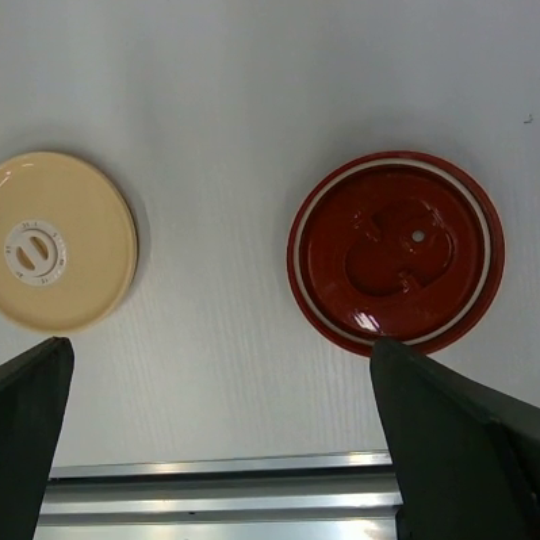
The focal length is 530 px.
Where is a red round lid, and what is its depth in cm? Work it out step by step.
Position in the image: (397, 244)
Opposite edges: (287, 259), (503, 245)
Span in the image = √((503 − 287)² + (259 − 245)²) = 216 px
Actual span ≈ 11.6 cm
Distance = focal length × actual span ÷ span in the image = 530 × 11.6 ÷ 216 = 28.5 cm
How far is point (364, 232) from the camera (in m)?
0.30
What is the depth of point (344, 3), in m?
0.29
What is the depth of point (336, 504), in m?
0.34
